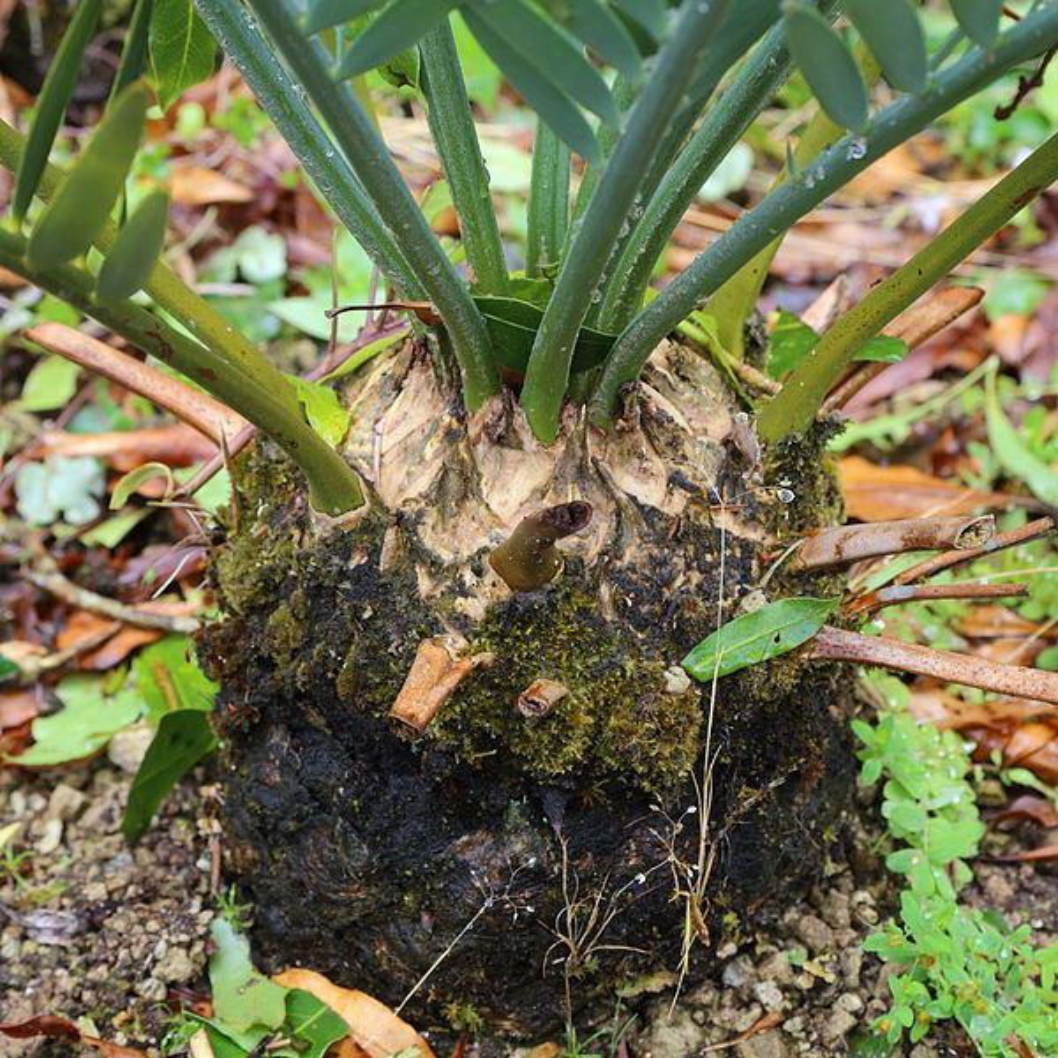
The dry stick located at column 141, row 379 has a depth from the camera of 95 centimetres.
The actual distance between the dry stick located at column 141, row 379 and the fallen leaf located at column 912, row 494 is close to 49 centimetres.
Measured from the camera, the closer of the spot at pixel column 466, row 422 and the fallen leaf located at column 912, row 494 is the spot at pixel column 466, row 422.
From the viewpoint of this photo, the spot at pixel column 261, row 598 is 90 centimetres away.
